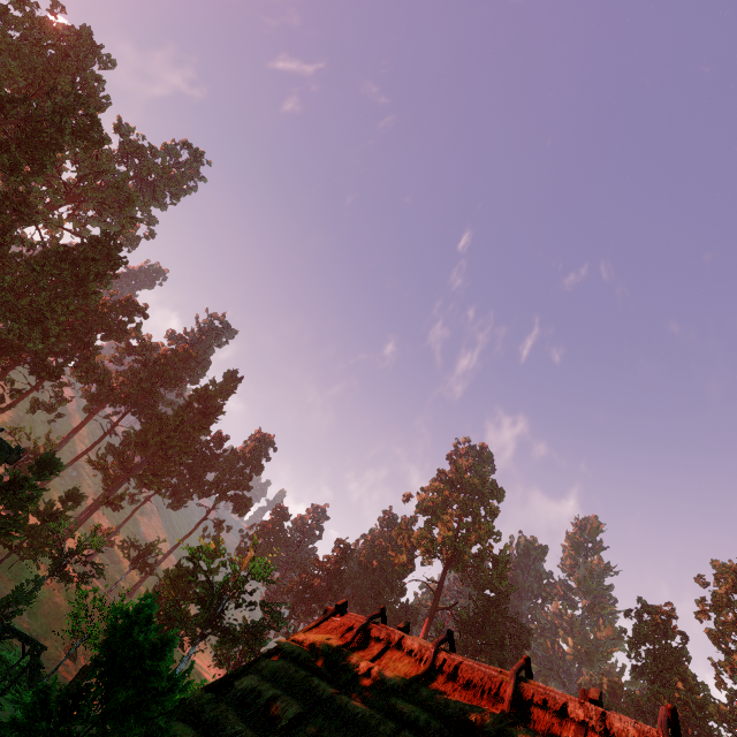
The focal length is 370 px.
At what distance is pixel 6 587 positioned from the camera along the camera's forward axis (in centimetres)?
3266

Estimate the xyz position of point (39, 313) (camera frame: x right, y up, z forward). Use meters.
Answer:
(-34.10, 5.67, 38.22)

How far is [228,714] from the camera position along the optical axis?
21.1ft

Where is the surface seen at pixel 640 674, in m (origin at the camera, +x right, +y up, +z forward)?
(35.66, -40.03, 48.25)

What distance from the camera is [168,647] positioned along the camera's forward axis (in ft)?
12.5

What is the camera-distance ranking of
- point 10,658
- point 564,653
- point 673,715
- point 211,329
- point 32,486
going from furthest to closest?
point 564,653
point 211,329
point 32,486
point 10,658
point 673,715

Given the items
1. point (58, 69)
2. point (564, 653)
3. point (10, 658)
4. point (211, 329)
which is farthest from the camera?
point (564, 653)

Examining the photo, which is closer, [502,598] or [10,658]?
[10,658]

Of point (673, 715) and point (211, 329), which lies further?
point (211, 329)

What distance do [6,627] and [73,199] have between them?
58532 mm

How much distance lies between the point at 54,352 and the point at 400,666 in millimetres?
53963

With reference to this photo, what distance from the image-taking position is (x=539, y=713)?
648cm

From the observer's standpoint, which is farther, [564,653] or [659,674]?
[564,653]

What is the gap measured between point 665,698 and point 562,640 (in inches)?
1452

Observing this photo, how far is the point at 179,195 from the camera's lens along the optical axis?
6550 centimetres

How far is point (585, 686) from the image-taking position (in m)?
64.9

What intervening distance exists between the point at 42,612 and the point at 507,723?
1818 inches

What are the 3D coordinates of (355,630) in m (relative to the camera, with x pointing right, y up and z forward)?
(-0.32, -6.28, 8.84)

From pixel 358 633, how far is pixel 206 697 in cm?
346

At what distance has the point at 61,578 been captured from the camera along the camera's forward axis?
2848 centimetres

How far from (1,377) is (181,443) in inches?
838

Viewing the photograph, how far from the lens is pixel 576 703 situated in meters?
6.46

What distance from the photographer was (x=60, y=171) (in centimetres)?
5778
